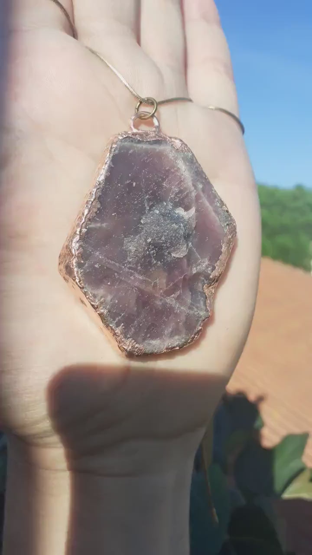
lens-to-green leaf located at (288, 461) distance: 40.5 centimeters
